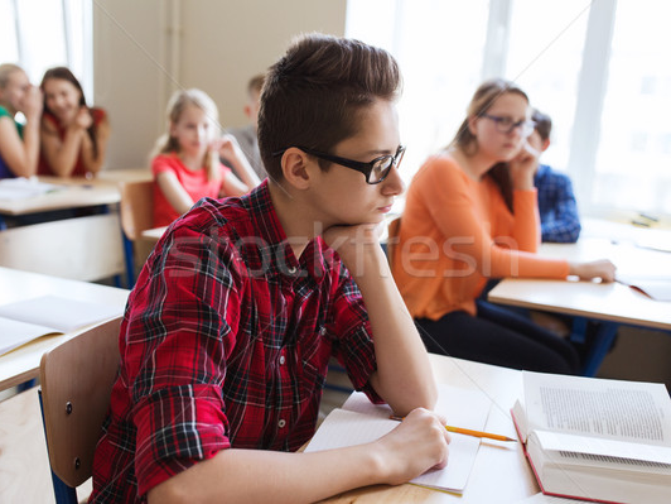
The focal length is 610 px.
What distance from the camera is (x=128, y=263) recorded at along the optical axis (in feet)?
10.2

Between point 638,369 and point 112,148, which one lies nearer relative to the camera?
point 638,369

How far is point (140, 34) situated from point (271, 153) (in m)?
3.72

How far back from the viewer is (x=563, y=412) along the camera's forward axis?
943 millimetres

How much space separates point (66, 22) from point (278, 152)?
151 inches

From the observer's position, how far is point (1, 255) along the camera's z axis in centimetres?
211

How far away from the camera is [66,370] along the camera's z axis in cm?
92

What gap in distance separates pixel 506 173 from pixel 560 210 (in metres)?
0.71

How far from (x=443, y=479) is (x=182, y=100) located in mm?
2743

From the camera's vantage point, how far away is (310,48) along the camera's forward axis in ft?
3.14

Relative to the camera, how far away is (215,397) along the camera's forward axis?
2.56 feet

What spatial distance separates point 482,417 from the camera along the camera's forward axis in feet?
3.35

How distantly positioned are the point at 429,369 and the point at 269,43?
3341 mm

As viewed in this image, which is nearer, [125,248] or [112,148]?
[125,248]

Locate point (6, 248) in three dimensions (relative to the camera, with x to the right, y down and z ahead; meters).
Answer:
(-1.14, -0.01, 2.13)

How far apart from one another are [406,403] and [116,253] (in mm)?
2356

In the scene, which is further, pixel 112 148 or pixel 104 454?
pixel 112 148

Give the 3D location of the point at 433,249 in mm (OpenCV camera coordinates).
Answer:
(320, -8, 1996)

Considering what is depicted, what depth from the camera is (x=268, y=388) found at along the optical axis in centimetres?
98

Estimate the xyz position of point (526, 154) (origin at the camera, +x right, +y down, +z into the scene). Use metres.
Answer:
(0.73, -0.37, 2.31)

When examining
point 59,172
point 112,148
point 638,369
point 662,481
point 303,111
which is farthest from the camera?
point 112,148

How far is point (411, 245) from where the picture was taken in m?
2.01

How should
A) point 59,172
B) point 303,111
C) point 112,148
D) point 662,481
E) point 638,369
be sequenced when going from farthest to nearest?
point 112,148, point 59,172, point 638,369, point 303,111, point 662,481
